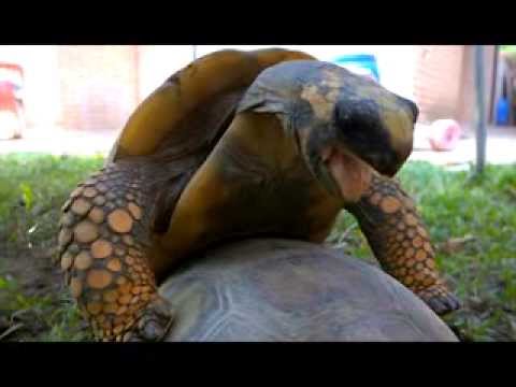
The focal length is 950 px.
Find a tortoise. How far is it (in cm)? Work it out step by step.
Pixel: (242, 181)
Opposite edges: (58, 239), (413, 129)
Size in pixels = √((413 - 58)² + (239 - 129)²) = 372 px
Physical size ≈ 20.0 cm
Depth = focal length × physical size / size in pixels = 950 × 20.0 / 372 = 51.1 cm
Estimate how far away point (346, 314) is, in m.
0.432
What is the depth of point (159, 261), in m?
0.548
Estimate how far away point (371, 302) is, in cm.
44.6
